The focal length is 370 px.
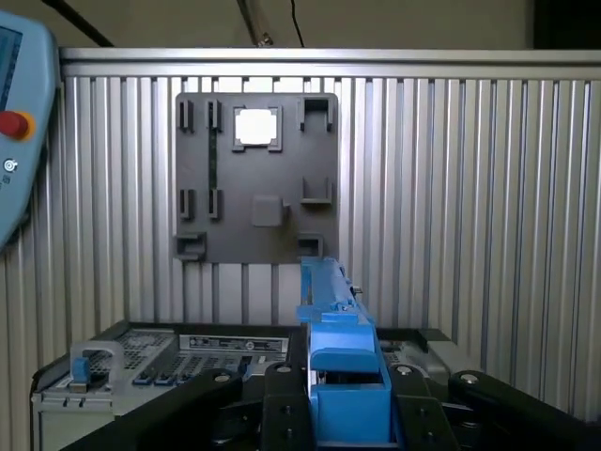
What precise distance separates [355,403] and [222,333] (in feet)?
1.327

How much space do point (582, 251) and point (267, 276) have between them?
16.38 inches

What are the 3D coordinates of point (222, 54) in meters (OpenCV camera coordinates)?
(-0.103, -0.221, 0.468)

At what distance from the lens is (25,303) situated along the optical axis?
1.601 ft

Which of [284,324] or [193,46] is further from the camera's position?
[193,46]

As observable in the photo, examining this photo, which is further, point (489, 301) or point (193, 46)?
point (193, 46)

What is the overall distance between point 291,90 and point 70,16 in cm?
66.4

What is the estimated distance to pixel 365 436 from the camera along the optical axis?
9.1cm

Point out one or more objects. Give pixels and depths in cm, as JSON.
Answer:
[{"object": "flat grey plate", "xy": [255, 178], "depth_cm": 47.0}, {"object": "disk", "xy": [335, 328], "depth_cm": 10.6}, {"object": "small square silver chip", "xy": [255, 126], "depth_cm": 45.3}]

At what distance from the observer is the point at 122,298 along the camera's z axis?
486 millimetres

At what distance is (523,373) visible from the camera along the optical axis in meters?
0.489

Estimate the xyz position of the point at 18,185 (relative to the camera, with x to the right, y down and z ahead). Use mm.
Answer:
(-346, -51, 444)

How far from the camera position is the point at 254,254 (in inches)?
18.72

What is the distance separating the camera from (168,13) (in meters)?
1.262

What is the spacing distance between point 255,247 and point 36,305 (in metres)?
0.308

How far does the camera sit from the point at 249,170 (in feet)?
1.538

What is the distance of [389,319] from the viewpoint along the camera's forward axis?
1.588ft

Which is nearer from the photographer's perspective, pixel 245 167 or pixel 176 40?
pixel 245 167
